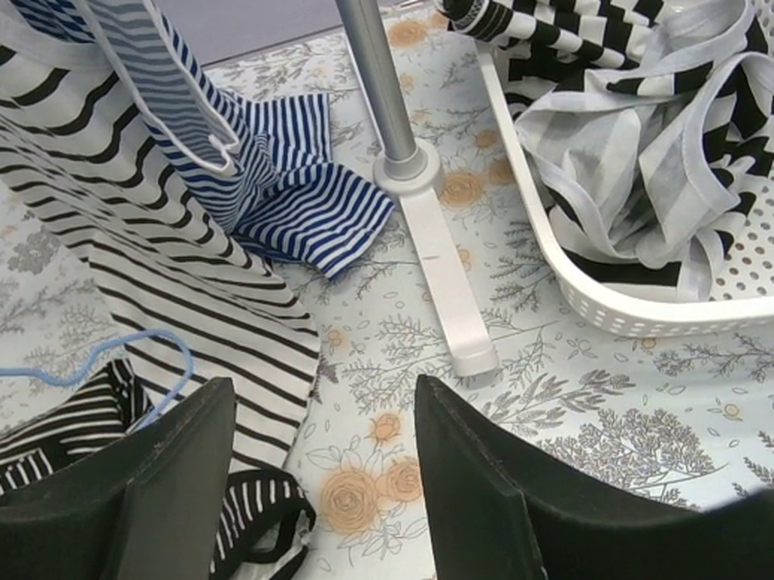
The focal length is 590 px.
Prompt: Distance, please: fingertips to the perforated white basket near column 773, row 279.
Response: 387 mm

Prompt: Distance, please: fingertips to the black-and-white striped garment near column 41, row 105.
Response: 178 mm

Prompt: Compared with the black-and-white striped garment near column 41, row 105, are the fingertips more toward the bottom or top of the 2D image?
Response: bottom

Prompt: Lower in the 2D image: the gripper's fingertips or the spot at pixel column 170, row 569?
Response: the spot at pixel column 170, row 569

